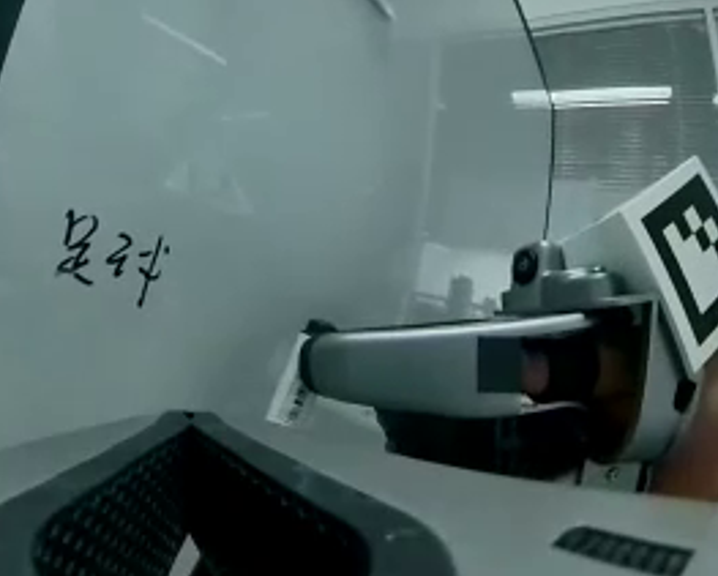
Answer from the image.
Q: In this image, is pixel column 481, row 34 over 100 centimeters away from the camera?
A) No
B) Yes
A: A)
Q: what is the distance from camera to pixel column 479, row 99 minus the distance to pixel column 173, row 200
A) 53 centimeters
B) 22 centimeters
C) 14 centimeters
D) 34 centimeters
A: D)
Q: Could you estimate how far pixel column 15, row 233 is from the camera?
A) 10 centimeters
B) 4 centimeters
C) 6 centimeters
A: A)
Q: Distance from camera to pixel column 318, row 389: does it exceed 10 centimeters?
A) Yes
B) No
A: A)
